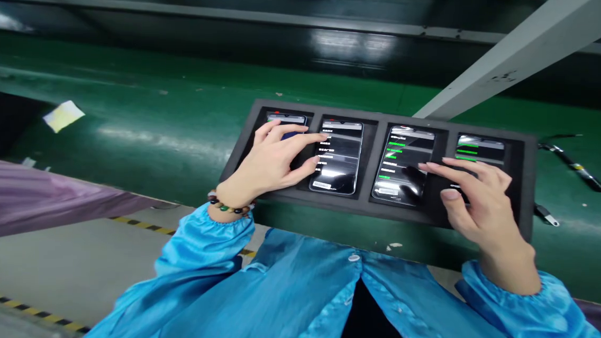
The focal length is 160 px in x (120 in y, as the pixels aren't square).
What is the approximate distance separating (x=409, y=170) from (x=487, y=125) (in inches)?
12.39

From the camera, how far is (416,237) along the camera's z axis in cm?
30.8

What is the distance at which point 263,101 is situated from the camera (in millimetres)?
317

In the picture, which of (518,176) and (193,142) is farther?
(193,142)

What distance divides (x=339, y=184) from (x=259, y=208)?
0.199m

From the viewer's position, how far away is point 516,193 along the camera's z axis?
20.3 centimetres

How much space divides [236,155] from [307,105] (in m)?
0.178

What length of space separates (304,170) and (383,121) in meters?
0.180

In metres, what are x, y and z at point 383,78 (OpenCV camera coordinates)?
(0.210, -0.304, 0.367)

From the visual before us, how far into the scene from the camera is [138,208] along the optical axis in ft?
4.710

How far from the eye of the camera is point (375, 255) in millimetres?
317

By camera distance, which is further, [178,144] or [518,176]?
[178,144]

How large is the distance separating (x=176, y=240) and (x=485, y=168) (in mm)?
456

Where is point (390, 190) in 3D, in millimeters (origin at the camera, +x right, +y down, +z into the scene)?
(149, 47, 254)

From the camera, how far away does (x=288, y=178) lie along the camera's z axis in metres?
0.241

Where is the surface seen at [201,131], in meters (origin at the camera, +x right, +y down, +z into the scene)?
(-0.246, -0.129, 0.458)

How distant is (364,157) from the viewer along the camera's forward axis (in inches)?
10.90

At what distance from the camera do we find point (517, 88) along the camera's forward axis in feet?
0.958

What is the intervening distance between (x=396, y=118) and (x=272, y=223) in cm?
37.4

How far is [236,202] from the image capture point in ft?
0.856
